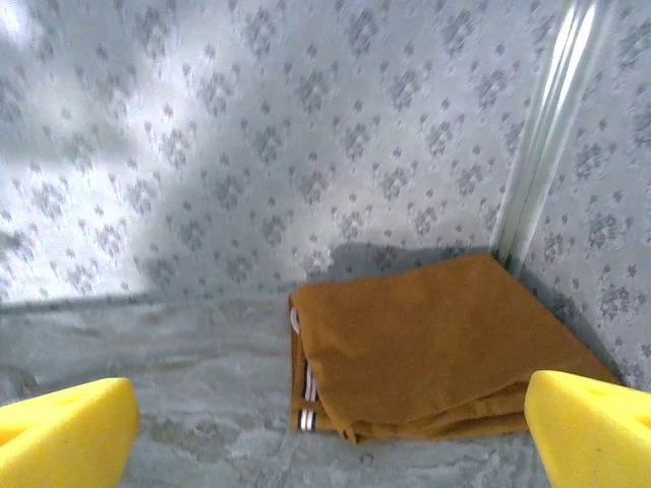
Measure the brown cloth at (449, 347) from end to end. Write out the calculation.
True size ~ 35.2 cm
Edges: (292, 364), (572, 334)
Size in pixels = sqrt((572 - 292)**2 + (364 - 334)**2) = 282 px
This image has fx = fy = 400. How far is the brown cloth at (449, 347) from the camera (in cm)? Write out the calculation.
Distance from the camera = focal length * true size / size in pixels = 400 * 35.2 / 282 = 49.9 cm
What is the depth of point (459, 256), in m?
0.655
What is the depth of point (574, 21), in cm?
45.9
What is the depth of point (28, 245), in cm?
54.0
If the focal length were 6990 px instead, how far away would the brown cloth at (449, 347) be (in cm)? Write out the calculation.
Distance from the camera = focal length * true size / size in pixels = 6990 * 35.2 / 282 = 872.5 cm
